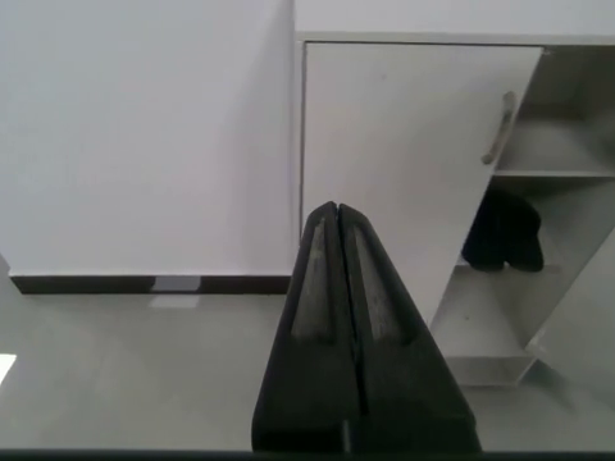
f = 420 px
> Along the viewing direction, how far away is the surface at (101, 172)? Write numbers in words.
eighty centimetres
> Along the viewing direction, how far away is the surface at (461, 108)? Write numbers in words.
forty-five centimetres
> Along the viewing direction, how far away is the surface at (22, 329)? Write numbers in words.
ninety-seven centimetres
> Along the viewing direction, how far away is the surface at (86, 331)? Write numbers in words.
ninety-seven centimetres
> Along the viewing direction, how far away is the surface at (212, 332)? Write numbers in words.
ninety-nine centimetres
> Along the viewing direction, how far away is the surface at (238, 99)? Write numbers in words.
seventy-one centimetres
